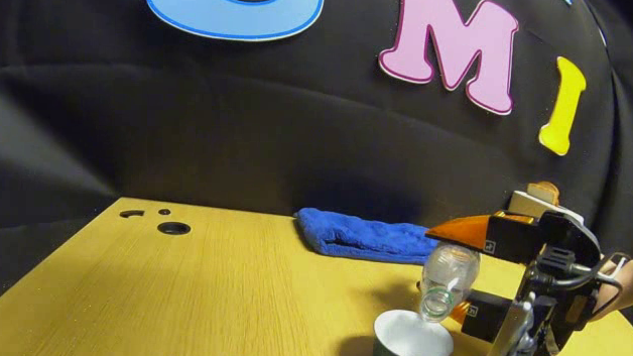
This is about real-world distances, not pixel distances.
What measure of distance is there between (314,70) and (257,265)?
378mm

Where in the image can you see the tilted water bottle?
[440,278]

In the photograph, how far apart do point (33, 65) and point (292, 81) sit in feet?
1.53

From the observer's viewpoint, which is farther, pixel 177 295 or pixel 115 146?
pixel 115 146

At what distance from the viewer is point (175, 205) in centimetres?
62.8

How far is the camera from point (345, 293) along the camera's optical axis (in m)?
0.41

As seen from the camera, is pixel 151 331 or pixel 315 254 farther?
pixel 315 254

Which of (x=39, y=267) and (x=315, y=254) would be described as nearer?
(x=39, y=267)

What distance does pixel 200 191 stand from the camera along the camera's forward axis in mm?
614

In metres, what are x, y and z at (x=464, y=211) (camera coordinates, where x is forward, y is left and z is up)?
(0.755, -0.380, -0.075)

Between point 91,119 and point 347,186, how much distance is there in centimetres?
51.3

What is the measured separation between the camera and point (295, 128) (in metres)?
0.59

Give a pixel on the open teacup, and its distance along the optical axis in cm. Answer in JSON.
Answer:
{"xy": [408, 342], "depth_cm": 26.3}

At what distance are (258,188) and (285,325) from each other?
36.8 centimetres

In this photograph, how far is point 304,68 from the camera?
0.54m

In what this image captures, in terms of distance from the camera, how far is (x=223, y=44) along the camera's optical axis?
485 millimetres

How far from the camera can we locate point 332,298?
0.40 m

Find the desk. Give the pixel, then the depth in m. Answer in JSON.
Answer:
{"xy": [175, 306], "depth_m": 0.294}

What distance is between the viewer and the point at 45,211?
1.555 feet

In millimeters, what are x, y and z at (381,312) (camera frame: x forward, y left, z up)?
(379, -94, -183)
